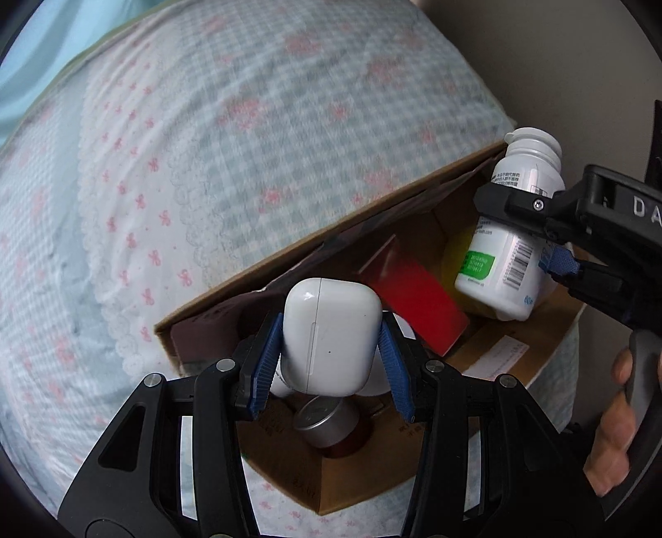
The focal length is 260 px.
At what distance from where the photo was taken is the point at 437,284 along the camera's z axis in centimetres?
18.9

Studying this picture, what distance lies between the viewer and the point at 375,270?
0.18 metres

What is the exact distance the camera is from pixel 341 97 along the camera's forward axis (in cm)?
23.3

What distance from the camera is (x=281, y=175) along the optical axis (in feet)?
0.72

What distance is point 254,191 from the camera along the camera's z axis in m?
0.22

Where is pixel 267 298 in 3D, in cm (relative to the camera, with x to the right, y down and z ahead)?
(-5.2, 3.6, 20.2)

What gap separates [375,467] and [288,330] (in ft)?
0.45

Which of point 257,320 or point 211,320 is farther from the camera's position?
point 257,320

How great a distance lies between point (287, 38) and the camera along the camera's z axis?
0.762 ft

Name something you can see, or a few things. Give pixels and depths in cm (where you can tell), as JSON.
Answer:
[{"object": "red carton", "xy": [414, 290], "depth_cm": 18.6}, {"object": "cardboard box", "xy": [372, 476]}, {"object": "pale blue checked sheet", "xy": [207, 145], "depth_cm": 21.3}]

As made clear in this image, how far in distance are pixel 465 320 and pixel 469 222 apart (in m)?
0.10

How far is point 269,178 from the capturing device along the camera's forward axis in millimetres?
218

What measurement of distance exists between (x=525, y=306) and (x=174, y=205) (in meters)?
0.28

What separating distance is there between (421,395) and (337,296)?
0.05 metres

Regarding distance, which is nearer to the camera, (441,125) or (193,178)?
(193,178)

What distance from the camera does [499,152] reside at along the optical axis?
0.497 ft

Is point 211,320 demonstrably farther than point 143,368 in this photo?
No

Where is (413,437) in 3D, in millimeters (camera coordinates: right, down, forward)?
(61, 138, 147)
